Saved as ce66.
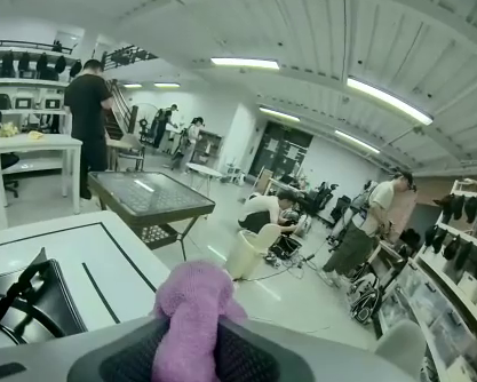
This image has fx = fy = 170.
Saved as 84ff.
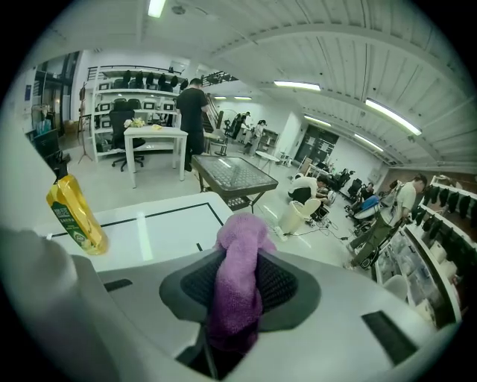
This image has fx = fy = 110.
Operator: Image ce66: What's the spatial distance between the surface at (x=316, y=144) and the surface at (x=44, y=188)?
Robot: Approx. 21.1 feet
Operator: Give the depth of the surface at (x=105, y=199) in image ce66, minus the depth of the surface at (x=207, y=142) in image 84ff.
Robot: -5.7 feet
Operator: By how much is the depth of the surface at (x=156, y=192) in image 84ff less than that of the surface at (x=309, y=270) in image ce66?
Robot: 3.1 feet
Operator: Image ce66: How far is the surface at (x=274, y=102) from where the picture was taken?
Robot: Approx. 16.6 feet
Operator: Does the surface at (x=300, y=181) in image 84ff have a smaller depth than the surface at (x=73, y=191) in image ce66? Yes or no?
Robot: No
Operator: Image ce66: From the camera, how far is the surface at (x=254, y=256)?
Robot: Approx. 4.5 feet
